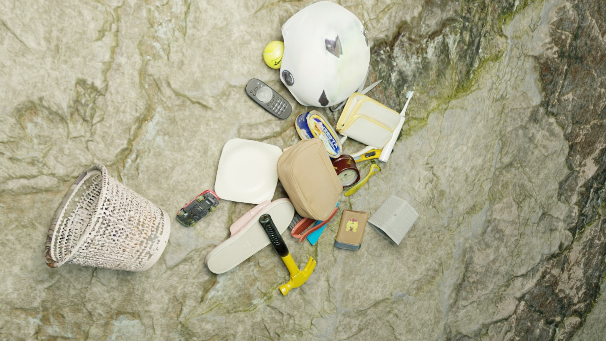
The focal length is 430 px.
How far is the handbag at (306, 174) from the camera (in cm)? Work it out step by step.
Edges: (292, 145), (325, 220)
Real size across the line of sight ≈ 20.5 cm
Apparent size = √((325 − 292)² + (220 − 145)²) = 82 px
Depth = focal length × real size / apparent size = 430 × 20.5 / 82 = 107.5 cm
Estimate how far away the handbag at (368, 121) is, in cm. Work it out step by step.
Edges: (379, 102), (352, 156)
Real size across the line of sight ≈ 16.4 cm
Apparent size = √((379 − 352)² + (156 − 102)²) = 60 px
Depth = focal length × real size / apparent size = 430 × 16.4 / 60 = 117.5 cm
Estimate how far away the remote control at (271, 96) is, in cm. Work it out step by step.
Edges: (247, 83), (289, 115)
Real size across the line of sight ≈ 13.2 cm
Apparent size = √((289 − 247)² + (115 − 83)²) = 53 px
Depth = focal length × real size / apparent size = 430 × 13.2 / 53 = 107.1 cm
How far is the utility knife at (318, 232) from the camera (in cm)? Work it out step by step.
Edges: (337, 202), (312, 245)
Real size across the line of sight ≈ 14.3 cm
Apparent size = √((337 − 312)² + (245 − 202)²) = 50 px
Depth = focal length × real size / apparent size = 430 × 14.3 / 50 = 123.0 cm
